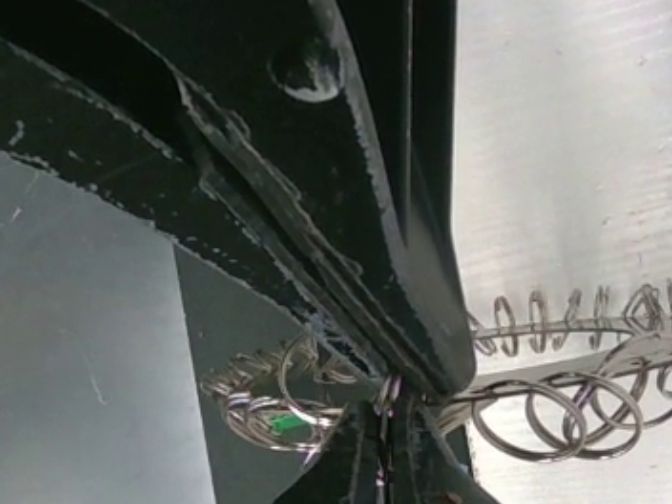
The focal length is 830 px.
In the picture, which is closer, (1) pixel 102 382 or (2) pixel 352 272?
(2) pixel 352 272

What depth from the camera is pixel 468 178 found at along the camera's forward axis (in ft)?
1.093

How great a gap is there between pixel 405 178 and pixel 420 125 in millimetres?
18

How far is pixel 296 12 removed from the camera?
0.083 metres

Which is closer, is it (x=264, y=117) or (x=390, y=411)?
(x=264, y=117)

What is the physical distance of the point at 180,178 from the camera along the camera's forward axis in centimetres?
10.6

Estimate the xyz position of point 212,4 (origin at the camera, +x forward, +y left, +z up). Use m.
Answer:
(0.081, 0.011, 0.023)

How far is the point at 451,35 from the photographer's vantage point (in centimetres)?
14.5

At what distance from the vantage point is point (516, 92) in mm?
326

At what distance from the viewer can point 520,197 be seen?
325 millimetres

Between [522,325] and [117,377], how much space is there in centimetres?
20.6

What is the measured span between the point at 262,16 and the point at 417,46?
6.2cm

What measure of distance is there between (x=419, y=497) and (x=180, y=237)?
0.160ft

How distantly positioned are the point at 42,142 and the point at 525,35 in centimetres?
26.1

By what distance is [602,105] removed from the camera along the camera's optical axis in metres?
0.311

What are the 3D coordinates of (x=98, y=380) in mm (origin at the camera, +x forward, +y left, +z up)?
(419, 119, -65)

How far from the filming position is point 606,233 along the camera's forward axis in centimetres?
31.0

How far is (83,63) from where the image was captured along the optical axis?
0.296 ft

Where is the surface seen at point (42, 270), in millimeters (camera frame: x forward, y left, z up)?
(435, 150, -10)

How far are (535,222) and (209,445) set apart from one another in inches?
7.28

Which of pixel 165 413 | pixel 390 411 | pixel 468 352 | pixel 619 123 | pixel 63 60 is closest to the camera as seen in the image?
pixel 63 60

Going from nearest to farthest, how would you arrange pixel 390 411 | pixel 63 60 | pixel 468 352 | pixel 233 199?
1. pixel 63 60
2. pixel 233 199
3. pixel 390 411
4. pixel 468 352

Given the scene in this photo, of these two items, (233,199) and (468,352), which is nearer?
(233,199)
